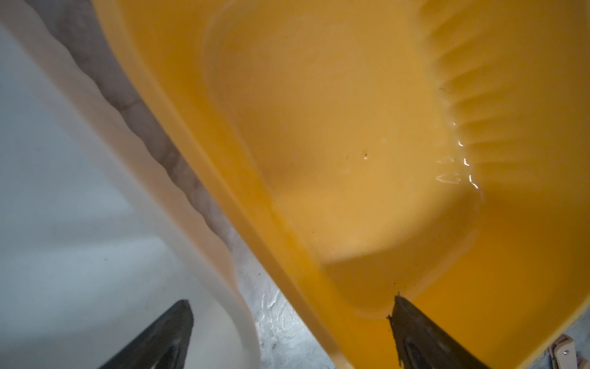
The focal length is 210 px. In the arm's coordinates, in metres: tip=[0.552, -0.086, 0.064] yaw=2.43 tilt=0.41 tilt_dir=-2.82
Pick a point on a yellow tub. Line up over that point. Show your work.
Yellow tub: pixel (379, 132)
Spot straight below the gripper: (291, 309)
Offset right in the image ≈ 0.069 m
Offset up in the image ≈ 0.082 m
Image right, in the arm's axes = (cos(yaw), sin(yaw)) = (cos(2.43), sin(2.43)) = (-0.757, 0.653)
Image up, in the arm's axes = (-sin(yaw), cos(yaw)) = (-0.653, -0.757)
Move = offset right * image right + offset up * image up = 0.069 * (-0.757, 0.653) + 0.082 * (-0.653, -0.757) = (-0.106, -0.017) m
Goal = tip + move = (0.552, -0.086) + (-0.106, -0.017) = (0.446, -0.103) m
Distance to move = sqrt((-0.106)^2 + (-0.017)^2) = 0.107 m
Lined up to begin with (within 0.02 m)? 0.107 >= 0.02, so no
